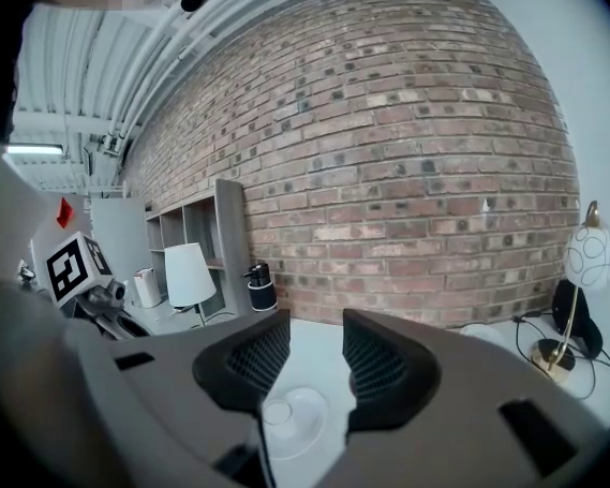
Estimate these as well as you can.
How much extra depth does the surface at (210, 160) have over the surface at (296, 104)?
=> Around 0.240 m
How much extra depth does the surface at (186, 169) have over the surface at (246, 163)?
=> Around 0.222 m
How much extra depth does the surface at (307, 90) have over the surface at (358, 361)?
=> Around 0.369 m
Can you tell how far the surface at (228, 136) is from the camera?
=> Around 0.647 m
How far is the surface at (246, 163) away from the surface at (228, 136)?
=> Around 0.205 m
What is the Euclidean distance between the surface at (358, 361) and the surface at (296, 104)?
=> Around 0.715 m
